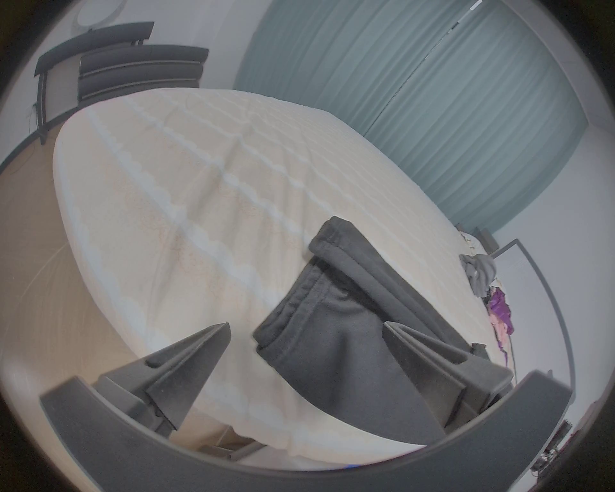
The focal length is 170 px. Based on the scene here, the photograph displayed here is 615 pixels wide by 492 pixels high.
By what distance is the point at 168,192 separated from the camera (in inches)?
4.79

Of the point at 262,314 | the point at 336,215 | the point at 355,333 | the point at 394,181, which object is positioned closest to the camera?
the point at 262,314

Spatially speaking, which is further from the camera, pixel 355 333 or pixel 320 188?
pixel 320 188

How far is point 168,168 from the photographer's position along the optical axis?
0.437 ft

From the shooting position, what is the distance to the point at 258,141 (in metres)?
0.247

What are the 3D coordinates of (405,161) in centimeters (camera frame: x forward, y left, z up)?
(129.2, -90.2, 77.7)

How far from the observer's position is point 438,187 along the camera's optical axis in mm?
1282

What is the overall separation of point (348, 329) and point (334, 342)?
0.021 m

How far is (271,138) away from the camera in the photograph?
0.901 ft

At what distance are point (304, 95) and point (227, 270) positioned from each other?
6.243 ft

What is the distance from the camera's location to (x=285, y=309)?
0.122m

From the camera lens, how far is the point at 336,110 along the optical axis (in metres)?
1.270

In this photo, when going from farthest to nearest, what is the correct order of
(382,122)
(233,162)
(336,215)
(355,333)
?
(382,122)
(336,215)
(233,162)
(355,333)

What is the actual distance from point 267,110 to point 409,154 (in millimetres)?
1417

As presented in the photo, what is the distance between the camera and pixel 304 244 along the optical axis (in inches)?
6.70

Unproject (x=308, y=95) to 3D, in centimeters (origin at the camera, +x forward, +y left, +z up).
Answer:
(127.1, -2.2, 146.2)

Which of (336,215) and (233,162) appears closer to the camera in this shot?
(233,162)

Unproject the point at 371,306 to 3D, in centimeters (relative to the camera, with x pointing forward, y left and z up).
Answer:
(16.1, -6.7, -6.2)

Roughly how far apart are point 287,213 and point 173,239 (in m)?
0.114

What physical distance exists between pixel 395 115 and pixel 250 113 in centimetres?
143.8

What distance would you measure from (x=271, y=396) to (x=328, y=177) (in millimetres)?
307

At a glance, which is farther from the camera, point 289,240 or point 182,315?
point 289,240

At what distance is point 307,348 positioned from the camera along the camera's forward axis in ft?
0.350
